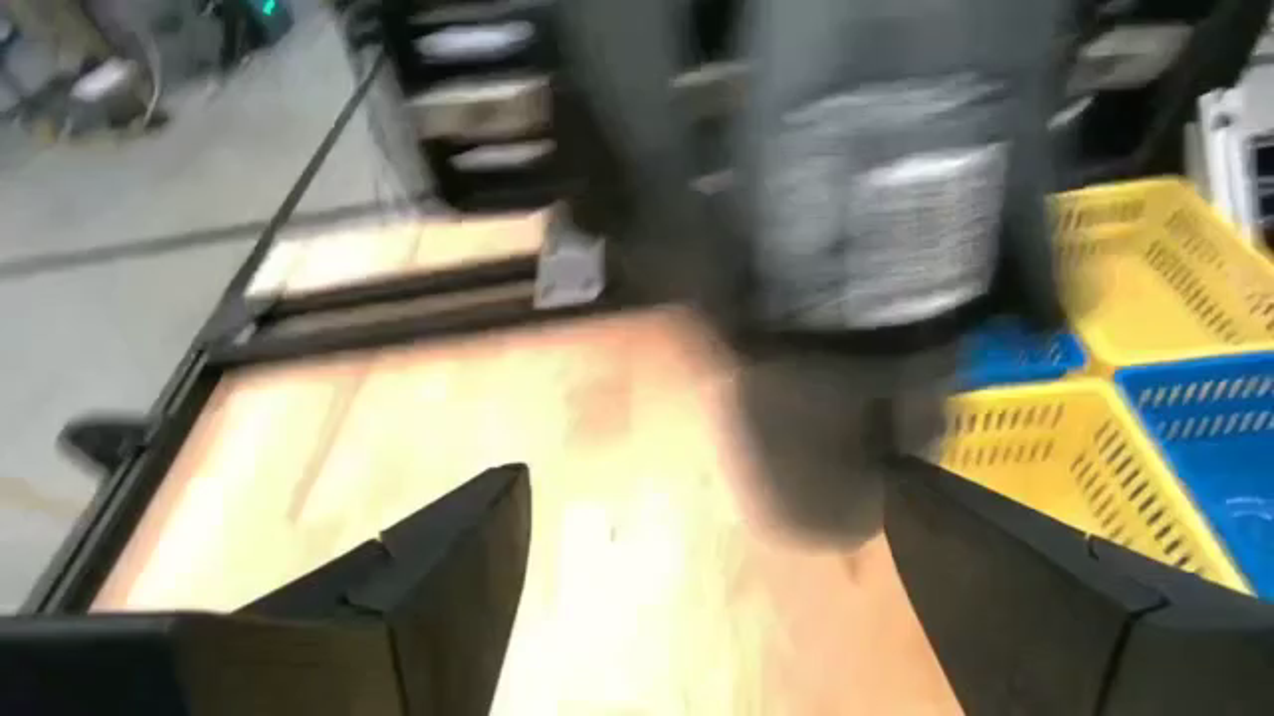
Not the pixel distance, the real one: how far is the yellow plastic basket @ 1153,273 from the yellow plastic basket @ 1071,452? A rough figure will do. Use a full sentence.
The distance of the yellow plastic basket @ 1153,273 from the yellow plastic basket @ 1071,452 is about 18 centimeters.
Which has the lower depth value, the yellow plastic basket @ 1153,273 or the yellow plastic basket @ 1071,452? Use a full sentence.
Of the yellow plastic basket @ 1071,452 and the yellow plastic basket @ 1153,273, the one nearer the lens is the yellow plastic basket @ 1071,452.
